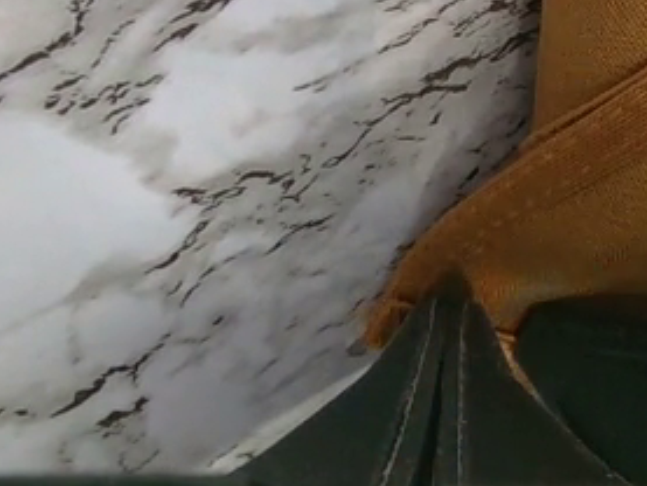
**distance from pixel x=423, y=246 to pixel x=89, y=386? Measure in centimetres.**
5.0 centimetres

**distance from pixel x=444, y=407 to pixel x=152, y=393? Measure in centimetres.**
5.1 centimetres

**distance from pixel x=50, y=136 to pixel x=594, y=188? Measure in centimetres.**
7.0 centimetres

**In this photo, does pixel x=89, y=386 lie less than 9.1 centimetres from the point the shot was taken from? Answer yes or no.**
No

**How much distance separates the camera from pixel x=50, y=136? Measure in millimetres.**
110 millimetres

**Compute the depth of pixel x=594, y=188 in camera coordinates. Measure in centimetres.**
12.5 centimetres

